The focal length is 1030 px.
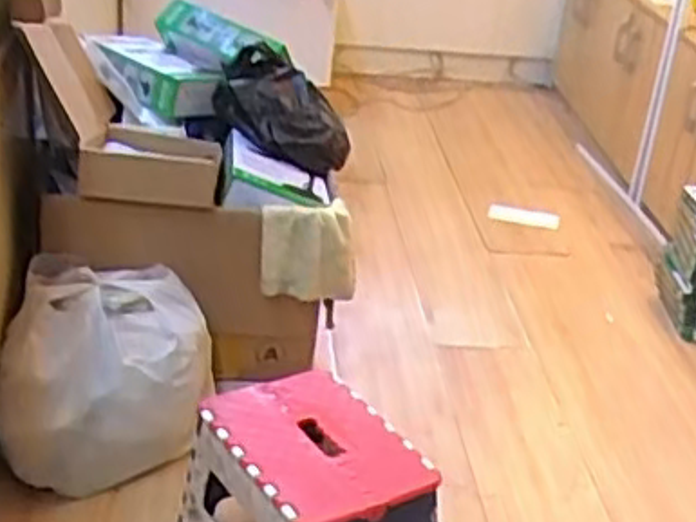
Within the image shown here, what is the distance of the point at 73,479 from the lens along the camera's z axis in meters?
1.43

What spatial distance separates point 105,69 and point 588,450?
1212 mm

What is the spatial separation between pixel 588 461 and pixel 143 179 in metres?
0.86

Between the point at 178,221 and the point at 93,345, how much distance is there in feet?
0.89

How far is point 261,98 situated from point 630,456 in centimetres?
90.8

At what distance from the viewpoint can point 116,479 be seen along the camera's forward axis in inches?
57.18

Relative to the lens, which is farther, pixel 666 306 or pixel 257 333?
pixel 666 306

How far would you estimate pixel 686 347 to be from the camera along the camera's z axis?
78.15 inches

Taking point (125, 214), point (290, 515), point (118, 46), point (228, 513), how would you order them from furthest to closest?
point (118, 46)
point (125, 214)
point (228, 513)
point (290, 515)

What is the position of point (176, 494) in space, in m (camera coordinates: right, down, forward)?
(-0.246, 0.334, 1.466)

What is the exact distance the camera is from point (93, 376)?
139.2 cm

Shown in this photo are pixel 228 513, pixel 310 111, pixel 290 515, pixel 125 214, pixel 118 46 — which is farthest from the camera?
pixel 118 46

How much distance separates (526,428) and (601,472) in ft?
0.49

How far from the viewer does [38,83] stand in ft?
5.51

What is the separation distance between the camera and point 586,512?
5.104 feet

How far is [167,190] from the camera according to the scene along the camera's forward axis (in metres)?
1.60

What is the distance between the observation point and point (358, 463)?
1235 millimetres

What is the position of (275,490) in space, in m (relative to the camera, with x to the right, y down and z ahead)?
(-0.083, 0.262, 1.172)

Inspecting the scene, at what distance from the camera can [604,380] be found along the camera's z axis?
6.288 ft

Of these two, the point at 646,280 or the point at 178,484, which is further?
the point at 646,280

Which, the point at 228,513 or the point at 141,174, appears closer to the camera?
the point at 228,513

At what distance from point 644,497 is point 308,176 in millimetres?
774

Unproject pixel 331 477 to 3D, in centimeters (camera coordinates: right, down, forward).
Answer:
(-1.9, 25.6, 121.0)
